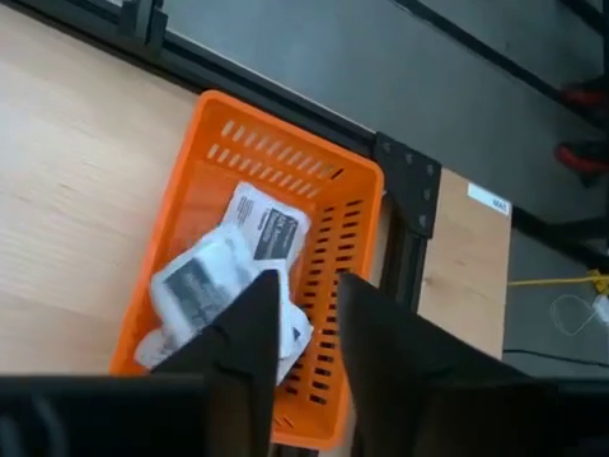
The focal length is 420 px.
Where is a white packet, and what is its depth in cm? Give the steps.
Pixel: (275, 225)
Opposite edges: (227, 208), (301, 248)
Apparent span = sqrt((301 - 227)^2 + (248 - 208)^2) = 84 px
Physical span: about 5.2 cm
Distance from the camera = focal length * physical span / apparent span = 420 * 5.2 / 84 = 26.0 cm
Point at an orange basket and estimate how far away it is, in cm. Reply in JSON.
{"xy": [243, 145], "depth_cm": 23.9}
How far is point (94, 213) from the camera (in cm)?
24.1
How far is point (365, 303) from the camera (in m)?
0.087
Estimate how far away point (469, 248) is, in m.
0.330
